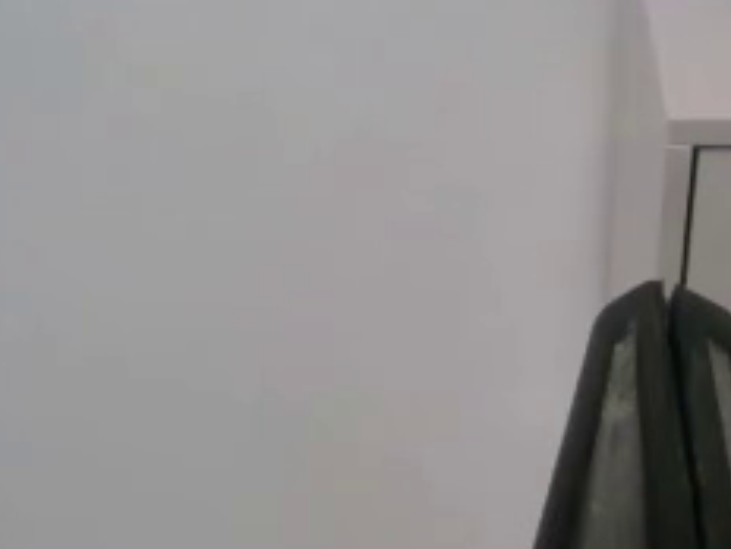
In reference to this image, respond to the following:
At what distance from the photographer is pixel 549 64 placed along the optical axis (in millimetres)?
566

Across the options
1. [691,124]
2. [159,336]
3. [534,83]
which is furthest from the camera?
[159,336]

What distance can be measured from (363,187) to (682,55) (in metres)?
0.314

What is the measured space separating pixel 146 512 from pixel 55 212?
0.856 ft

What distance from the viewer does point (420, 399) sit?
711mm

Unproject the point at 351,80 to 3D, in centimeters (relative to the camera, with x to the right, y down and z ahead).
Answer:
(-0.6, -10.7, 59.2)

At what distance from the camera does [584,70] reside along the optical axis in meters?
0.564

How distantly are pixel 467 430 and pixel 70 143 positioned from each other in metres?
0.310

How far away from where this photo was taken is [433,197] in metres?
0.623

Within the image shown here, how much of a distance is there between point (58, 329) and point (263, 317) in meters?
0.133

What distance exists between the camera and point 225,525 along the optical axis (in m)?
0.809

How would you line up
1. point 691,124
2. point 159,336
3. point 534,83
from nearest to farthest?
point 691,124, point 534,83, point 159,336

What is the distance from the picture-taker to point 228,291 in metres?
0.682

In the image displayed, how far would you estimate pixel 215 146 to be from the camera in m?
0.626

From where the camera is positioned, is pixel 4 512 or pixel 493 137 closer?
pixel 493 137

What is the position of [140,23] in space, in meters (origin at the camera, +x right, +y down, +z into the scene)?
(-0.116, -0.132, 0.592)

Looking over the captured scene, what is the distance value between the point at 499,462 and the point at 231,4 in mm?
359

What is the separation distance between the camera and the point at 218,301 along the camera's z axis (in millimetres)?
688

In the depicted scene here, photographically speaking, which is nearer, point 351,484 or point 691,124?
point 691,124

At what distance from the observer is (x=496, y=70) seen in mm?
574

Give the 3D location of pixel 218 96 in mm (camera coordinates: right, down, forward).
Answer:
(-78, -98, 608)

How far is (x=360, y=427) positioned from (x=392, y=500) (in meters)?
0.076

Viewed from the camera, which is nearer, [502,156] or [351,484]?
[502,156]
